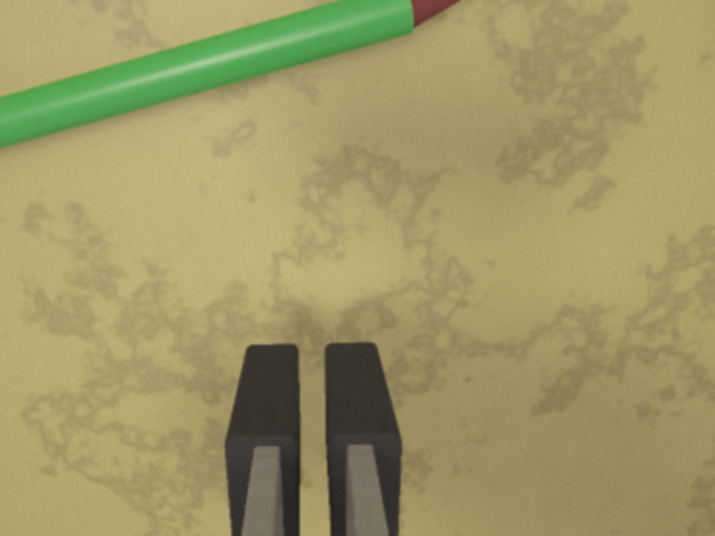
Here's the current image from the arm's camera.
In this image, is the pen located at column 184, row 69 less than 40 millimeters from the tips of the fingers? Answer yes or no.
No

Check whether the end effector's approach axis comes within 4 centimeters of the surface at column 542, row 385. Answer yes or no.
No

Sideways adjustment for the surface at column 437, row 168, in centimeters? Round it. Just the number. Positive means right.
3

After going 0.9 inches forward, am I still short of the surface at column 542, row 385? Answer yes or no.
Yes

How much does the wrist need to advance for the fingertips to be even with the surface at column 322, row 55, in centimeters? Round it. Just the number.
2

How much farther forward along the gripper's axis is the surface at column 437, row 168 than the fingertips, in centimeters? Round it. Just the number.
3

